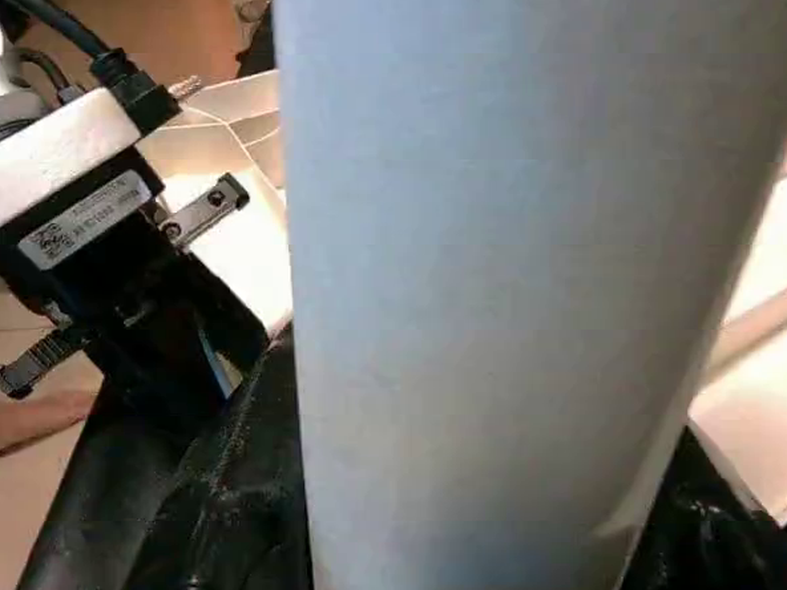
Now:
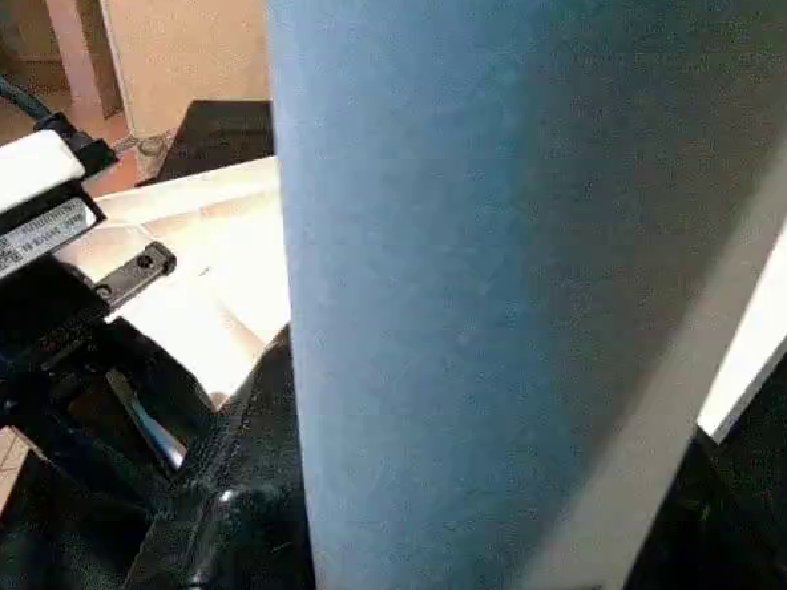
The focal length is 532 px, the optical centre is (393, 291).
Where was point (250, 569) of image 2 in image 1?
on the gripper
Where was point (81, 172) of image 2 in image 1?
[135, 135]
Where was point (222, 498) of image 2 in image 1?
on the gripper
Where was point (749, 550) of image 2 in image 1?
on the gripper
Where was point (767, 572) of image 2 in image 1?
on the gripper
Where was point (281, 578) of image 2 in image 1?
on the gripper
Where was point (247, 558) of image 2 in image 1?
on the gripper
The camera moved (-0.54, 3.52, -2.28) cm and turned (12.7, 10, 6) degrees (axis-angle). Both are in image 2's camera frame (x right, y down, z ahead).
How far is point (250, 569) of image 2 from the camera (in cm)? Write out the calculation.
In image 1: it moves with the camera, so can't triangulate
Estimated depth ≈ 6.5 cm
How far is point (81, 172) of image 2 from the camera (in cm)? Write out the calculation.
In image 1: (135, 135)
Lens distortion: small
Without the rotation = (135, 135) rotated by (-12.7, -10, -6) degrees = (10, 282)
Parallax in y = 282 − 172 = 110 px
Pixels from centre = 282 − 291 = -9 px
Depth = (focal length × move down − pixels from centre × move ahead) ÷ parallax = (532 × 3.52 − (-9) × (-2.28)) ÷ 110 = (1872.64 − 20.52) ÷ 110 = 1852.12 ÷ 110 = 16.8 cm
